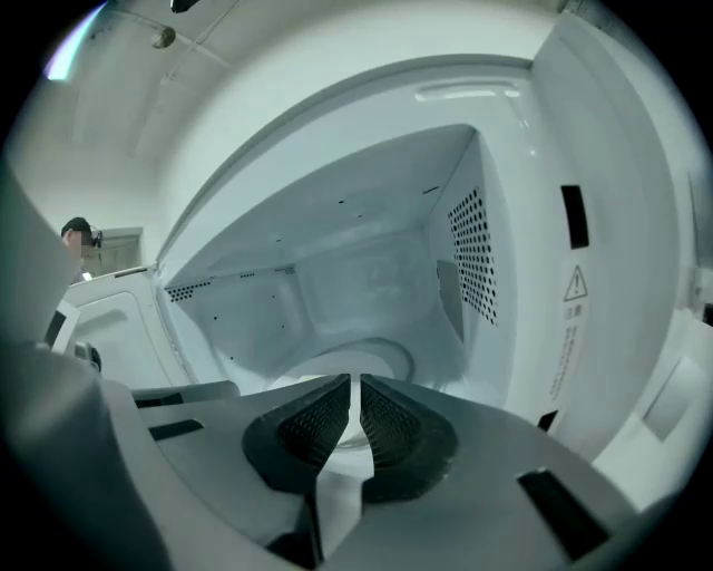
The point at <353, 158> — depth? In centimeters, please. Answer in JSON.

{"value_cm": 5.2}

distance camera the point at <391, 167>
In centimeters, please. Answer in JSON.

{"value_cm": 6.3}

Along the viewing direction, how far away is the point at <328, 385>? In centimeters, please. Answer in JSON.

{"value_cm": 8.9}

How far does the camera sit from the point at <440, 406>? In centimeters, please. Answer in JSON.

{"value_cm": 6.2}

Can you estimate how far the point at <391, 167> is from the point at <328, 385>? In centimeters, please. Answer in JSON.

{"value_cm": 11.6}

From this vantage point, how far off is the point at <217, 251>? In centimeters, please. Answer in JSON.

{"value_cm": 10.6}

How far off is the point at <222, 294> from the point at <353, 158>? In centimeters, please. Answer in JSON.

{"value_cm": 26.0}

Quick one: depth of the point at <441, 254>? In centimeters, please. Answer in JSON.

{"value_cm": 17.1}

